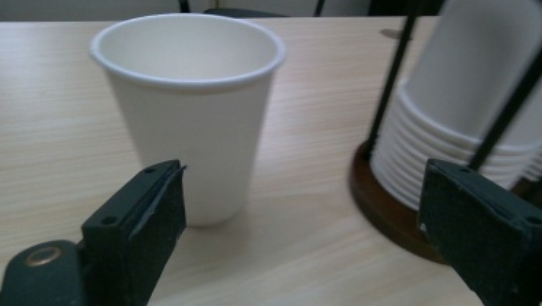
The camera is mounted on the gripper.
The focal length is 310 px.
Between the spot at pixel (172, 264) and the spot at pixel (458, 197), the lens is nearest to the spot at pixel (458, 197).
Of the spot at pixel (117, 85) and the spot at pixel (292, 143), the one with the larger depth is the spot at pixel (292, 143).
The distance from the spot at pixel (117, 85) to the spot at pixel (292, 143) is 0.140 m.
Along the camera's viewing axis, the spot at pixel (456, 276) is 0.159 m out.
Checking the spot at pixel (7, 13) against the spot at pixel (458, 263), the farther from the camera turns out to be the spot at pixel (7, 13).
